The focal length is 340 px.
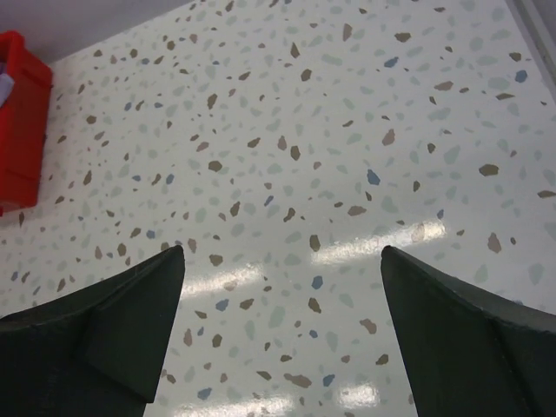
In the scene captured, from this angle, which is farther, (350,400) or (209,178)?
(209,178)

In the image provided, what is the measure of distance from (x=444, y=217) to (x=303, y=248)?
159 millimetres

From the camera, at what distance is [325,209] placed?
16.05 inches

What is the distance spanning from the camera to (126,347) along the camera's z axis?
95 mm

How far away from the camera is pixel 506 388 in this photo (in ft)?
0.22

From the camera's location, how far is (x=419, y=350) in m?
0.11

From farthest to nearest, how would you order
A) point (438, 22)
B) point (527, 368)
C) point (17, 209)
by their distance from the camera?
point (17, 209) → point (438, 22) → point (527, 368)

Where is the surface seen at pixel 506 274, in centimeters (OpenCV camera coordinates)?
(22.3, 6.1, 34.1)

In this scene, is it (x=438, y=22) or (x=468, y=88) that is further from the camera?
(x=438, y=22)

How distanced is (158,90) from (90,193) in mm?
187

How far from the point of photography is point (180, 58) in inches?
20.73

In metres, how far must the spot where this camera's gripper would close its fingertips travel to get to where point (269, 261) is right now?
0.27

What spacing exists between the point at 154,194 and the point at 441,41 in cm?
42.5

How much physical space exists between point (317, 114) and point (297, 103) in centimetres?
3.3

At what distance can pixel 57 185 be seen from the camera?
0.54m

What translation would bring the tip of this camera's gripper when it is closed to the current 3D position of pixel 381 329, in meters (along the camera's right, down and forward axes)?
(0.104, 0.105, 0.211)

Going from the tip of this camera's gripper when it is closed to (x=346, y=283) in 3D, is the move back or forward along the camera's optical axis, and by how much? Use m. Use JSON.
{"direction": "forward", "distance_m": 0.232}

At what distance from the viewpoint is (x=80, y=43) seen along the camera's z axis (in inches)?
23.61

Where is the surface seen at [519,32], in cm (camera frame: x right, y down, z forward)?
(27.3, -21.1, 39.3)

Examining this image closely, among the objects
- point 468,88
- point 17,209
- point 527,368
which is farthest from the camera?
point 17,209

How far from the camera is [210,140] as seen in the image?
1.562 feet

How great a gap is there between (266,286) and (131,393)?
310 mm

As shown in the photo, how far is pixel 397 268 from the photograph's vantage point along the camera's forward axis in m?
0.13

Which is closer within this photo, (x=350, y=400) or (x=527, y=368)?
(x=527, y=368)

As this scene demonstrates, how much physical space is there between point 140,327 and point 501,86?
442 millimetres

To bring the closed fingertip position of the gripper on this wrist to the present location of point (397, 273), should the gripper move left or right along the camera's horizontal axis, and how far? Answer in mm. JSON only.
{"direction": "right", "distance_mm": 44}

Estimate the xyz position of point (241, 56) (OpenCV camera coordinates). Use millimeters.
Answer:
(-64, -230, 495)
